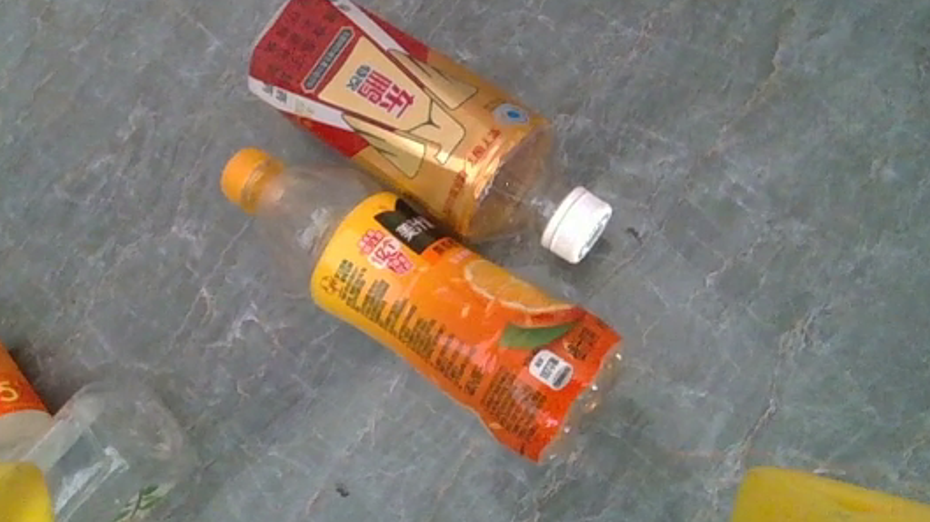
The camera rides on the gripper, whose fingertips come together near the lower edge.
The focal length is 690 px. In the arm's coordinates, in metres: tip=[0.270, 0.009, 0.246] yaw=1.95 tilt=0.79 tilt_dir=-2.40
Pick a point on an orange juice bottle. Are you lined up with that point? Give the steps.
Orange juice bottle: at (454, 324)
Going straight down, the gripper lands at: (552, 454)
Offset right in the picture ≈ -0.033 m
Offset up in the picture ≈ 0.050 m
Picture right, in the arm's axes = (cos(yaw), sin(yaw)) = (cos(1.95), sin(1.95)) = (-0.370, 0.929)
Picture up, in the arm's axes = (-sin(yaw), cos(yaw)) = (-0.929, -0.370)
Move = offset right × picture right + offset up × picture up = -0.033 × (-0.370, 0.929) + 0.050 × (-0.929, -0.370) = (-0.034, -0.049) m
New position = tip + move = (0.270, 0.009) + (-0.034, -0.049) = (0.236, -0.040) m
Length of the move = √((-0.034)² + (-0.049)²) = 0.060 m
Lined up (within 0.02 m)? 0.060 ≥ 0.02, so no
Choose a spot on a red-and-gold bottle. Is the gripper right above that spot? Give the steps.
Red-and-gold bottle: at (391, 111)
Going straight down, the gripper lands at: (552, 454)
Offset right in the picture ≈ -0.058 m
Offset up in the picture ≈ 0.144 m
Picture right, in the arm's axes = (cos(yaw), sin(yaw)) = (cos(1.95), sin(1.95)) = (-0.370, 0.929)
Picture up, in the arm's axes = (-sin(yaw), cos(yaw)) = (-0.929, -0.370)
Move = offset right × picture right + offset up × picture up = -0.058 × (-0.370, 0.929) + 0.144 × (-0.929, -0.370) = (-0.112, -0.107) m
New position = tip + move = (0.270, 0.009) + (-0.112, -0.107) = (0.158, -0.098) m
Length of the move = √((-0.112)² + (-0.107)²) = 0.155 m
Lined up (within 0.02 m)? 0.155 ≥ 0.02, so no
